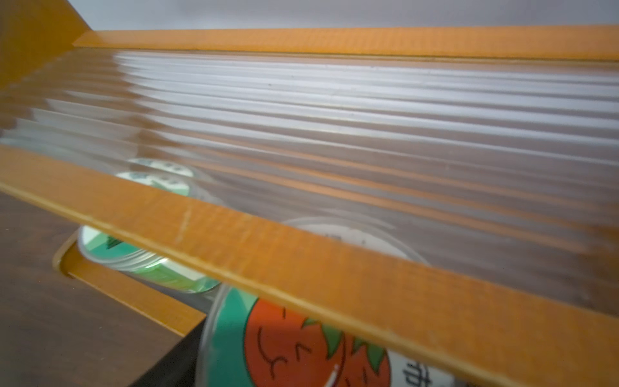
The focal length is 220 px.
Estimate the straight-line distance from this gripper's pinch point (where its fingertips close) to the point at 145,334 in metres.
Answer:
0.209

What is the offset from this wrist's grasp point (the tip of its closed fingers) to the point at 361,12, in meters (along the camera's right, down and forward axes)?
(0.047, -0.240, 0.146)

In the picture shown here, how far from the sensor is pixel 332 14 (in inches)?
9.69

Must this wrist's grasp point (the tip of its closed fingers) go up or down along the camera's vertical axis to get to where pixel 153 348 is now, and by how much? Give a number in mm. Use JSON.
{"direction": "down", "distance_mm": 80}

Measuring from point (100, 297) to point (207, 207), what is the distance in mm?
270

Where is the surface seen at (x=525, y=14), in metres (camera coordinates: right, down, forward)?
(0.212, -0.172, 0.220)

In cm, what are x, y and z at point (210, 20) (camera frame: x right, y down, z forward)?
(-13.5, -20.3, 26.9)

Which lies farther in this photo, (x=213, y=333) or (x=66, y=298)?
(x=66, y=298)

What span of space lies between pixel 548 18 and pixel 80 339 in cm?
55.1

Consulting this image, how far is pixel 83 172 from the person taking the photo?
0.083m

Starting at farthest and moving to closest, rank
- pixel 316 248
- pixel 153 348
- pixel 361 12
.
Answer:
pixel 361 12 → pixel 153 348 → pixel 316 248

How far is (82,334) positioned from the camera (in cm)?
21.1

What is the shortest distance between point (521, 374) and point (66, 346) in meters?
0.342

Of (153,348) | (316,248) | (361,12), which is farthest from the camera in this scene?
(361,12)

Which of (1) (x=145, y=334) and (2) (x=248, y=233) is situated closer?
(2) (x=248, y=233)

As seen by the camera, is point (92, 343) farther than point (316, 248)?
Yes

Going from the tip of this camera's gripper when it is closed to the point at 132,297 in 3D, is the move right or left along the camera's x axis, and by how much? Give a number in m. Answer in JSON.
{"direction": "left", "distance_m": 0.172}

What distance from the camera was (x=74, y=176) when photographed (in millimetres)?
82

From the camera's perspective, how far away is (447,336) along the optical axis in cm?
4.5

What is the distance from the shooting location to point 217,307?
65 millimetres

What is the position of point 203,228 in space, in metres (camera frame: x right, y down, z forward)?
(-0.034, 0.009, 0.064)

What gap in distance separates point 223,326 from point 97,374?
24.1 cm

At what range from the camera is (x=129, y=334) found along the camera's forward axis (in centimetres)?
20.5

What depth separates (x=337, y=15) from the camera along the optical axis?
24.6 centimetres

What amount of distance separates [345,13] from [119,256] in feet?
0.964

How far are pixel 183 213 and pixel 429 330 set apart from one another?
0.073 meters

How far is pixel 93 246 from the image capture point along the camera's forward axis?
0.438ft
